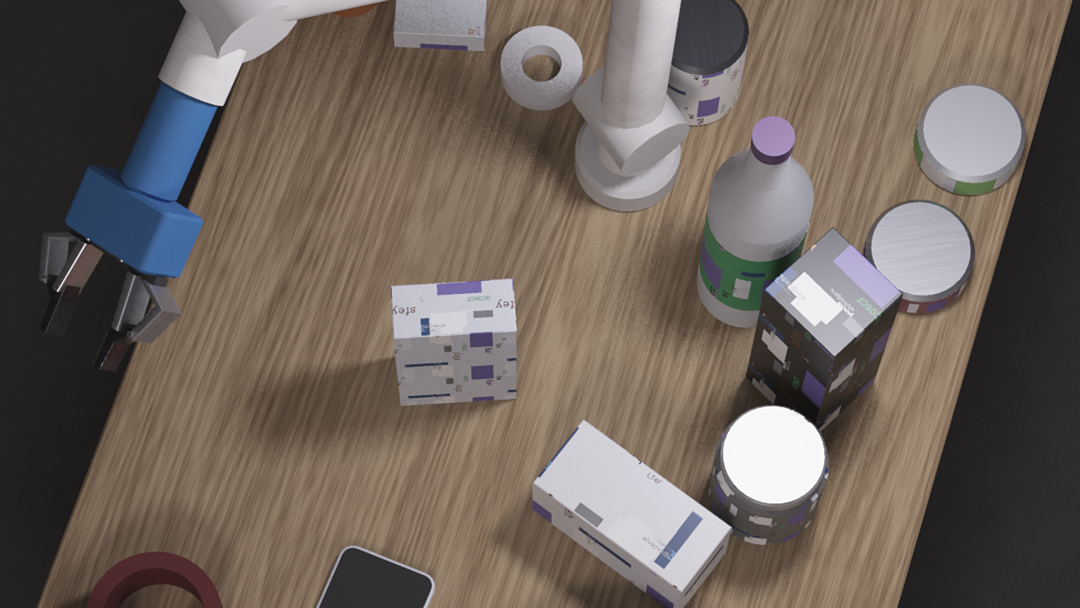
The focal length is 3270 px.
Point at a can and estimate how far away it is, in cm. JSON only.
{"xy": [922, 253], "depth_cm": 253.9}
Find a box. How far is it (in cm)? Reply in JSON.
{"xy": [455, 341], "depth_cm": 239.4}
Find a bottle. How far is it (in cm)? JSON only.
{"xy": [753, 224], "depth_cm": 236.5}
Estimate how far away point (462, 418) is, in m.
2.529
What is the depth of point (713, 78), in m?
2.520
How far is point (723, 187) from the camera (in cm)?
237.3
